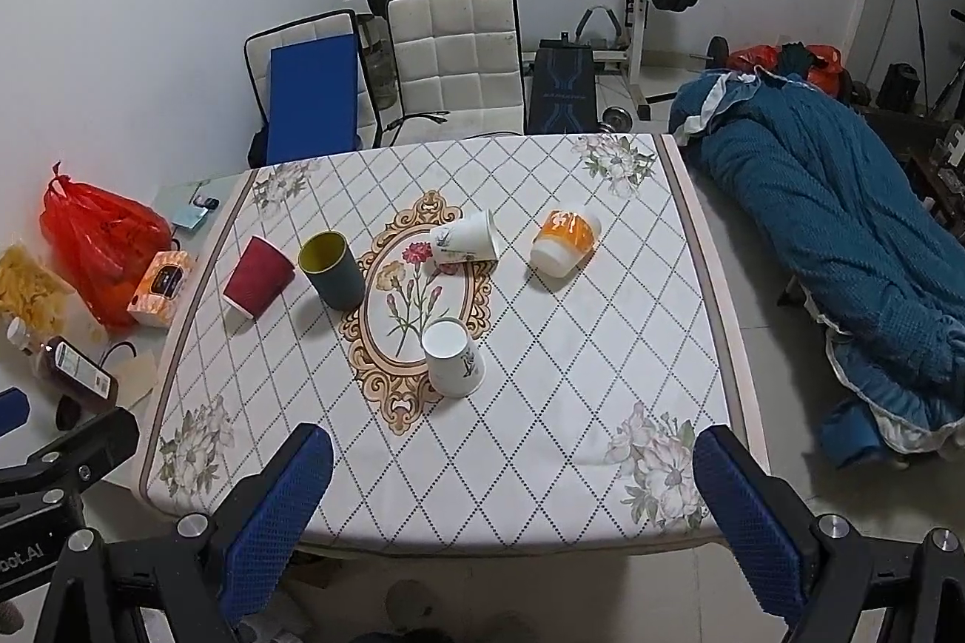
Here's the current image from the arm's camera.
Input: A point one quarter of the way from the orange-and-white cup at pixel [565, 240] toward the red ribbed cup at pixel [257, 277] lies on which side of the orange-and-white cup at pixel [565, 240], right or left?
Options: left | right
Output: left
Input: If the orange-and-white cup at pixel [565, 240] and the dark green cup at pixel [331, 271] were swept rightward together in the camera's view, which of the dark green cup at pixel [331, 271] or the orange-and-white cup at pixel [565, 240] would be at the back, liable to be bumped from behind?
Options: the orange-and-white cup | the dark green cup
Output: the dark green cup
Input: A card covers exactly one half of the image, right or left. Which half must it be if the dark green cup at pixel [331, 271] is showing?
Options: left | right
Output: right
